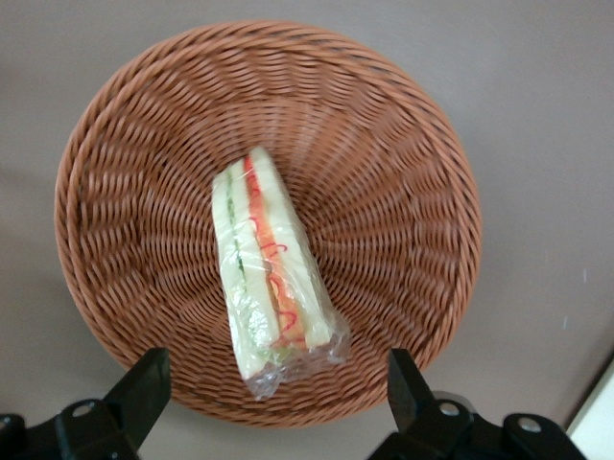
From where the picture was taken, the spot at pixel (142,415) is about 12 cm away.
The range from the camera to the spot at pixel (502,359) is 34 cm.
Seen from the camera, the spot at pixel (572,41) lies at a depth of 25 cm.
